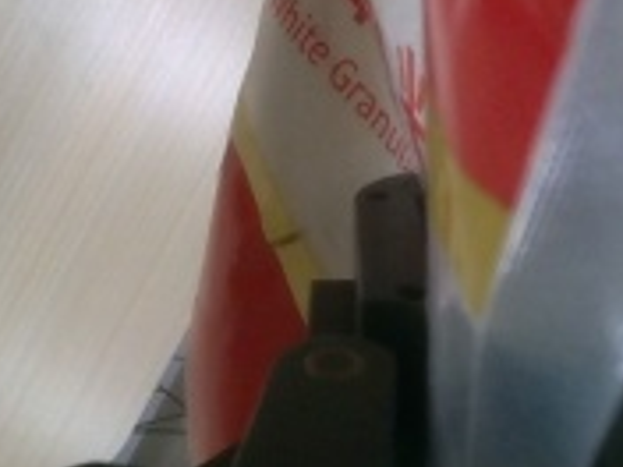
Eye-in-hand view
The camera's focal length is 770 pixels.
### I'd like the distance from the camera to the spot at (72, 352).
45.5 centimetres

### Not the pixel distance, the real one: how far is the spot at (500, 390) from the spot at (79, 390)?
46.6 centimetres

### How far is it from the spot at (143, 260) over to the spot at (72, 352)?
6.8 centimetres

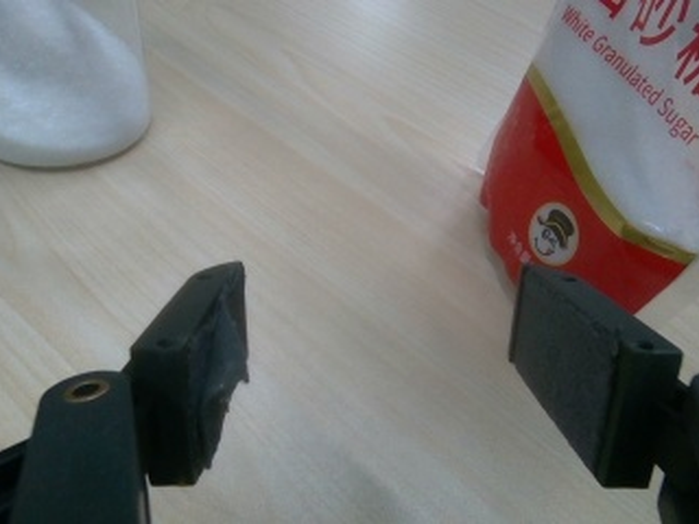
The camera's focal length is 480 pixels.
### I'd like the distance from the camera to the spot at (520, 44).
37.1 centimetres

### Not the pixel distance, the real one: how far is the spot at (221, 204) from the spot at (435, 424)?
12.4 centimetres

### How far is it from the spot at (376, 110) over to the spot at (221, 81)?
8.9 centimetres

